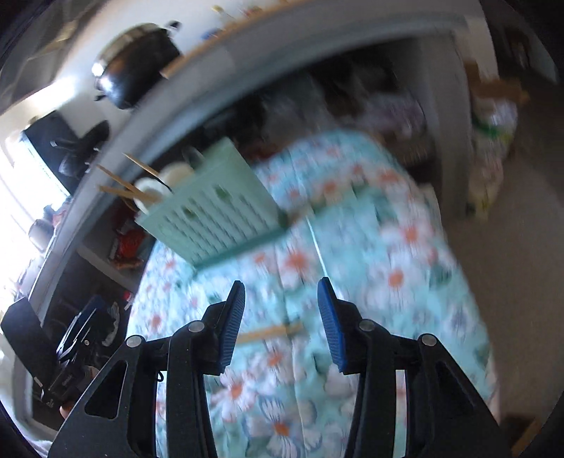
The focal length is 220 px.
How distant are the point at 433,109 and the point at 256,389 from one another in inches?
25.77

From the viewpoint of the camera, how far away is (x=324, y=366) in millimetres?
170

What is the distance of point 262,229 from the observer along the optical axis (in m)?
0.300

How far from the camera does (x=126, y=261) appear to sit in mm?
822

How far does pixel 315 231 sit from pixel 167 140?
0.384 m

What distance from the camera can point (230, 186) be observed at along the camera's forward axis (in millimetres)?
246

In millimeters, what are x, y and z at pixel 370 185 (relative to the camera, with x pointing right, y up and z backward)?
(128, 67, -283)

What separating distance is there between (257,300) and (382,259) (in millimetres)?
151

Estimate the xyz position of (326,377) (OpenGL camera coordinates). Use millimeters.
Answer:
(43, -131, -162)

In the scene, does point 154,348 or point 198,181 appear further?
point 198,181

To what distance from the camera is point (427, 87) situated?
0.341 m

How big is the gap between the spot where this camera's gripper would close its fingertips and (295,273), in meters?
0.122

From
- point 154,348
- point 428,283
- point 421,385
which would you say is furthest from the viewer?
point 428,283

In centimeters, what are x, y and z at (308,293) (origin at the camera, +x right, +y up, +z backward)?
(3.1, -6.6, -22.9)

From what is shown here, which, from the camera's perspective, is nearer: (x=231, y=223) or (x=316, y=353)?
(x=316, y=353)

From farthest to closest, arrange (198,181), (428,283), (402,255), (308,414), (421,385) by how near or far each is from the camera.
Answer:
(198,181)
(402,255)
(428,283)
(308,414)
(421,385)

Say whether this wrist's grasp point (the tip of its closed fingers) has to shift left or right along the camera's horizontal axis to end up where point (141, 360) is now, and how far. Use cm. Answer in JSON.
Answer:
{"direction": "left", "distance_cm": 4.9}

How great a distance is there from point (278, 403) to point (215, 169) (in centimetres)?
25.2

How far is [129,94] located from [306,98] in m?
0.515

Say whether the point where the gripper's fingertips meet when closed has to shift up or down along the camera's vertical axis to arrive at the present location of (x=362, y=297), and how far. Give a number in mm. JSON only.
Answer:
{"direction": "down", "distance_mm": 28}

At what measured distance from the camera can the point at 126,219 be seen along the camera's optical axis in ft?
3.123

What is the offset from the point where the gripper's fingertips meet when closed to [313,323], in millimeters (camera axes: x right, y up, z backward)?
(33, -55, -75)

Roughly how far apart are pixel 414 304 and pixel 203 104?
464mm

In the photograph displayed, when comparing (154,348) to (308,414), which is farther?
(308,414)

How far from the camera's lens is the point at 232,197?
259mm

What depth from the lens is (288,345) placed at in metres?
0.200

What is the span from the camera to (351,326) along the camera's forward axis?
0.076 meters
